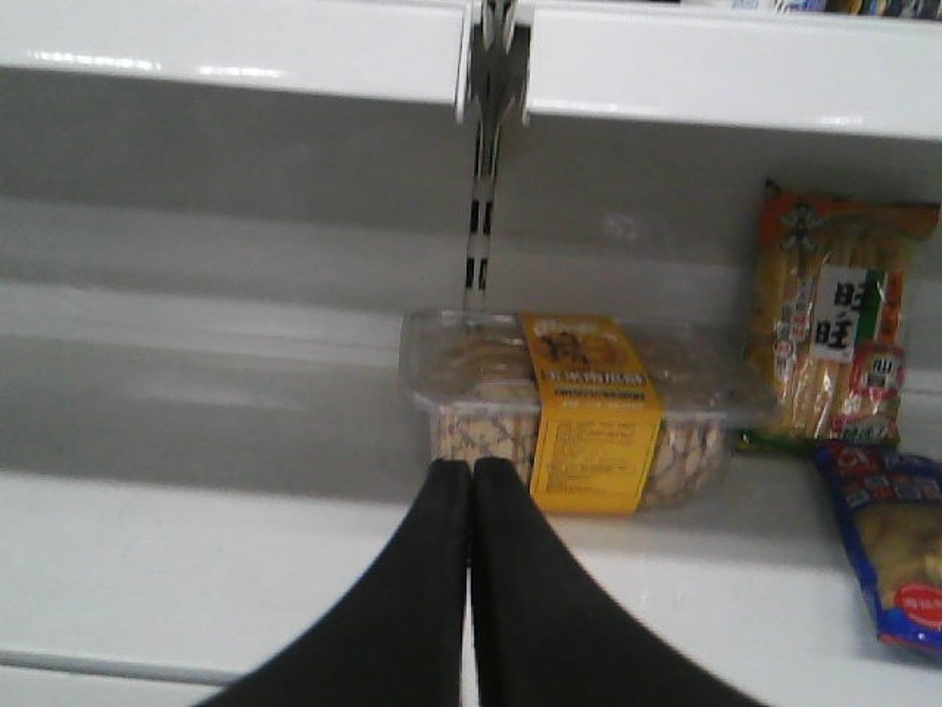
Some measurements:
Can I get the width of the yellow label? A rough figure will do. 3 in
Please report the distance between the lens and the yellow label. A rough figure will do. 17 in
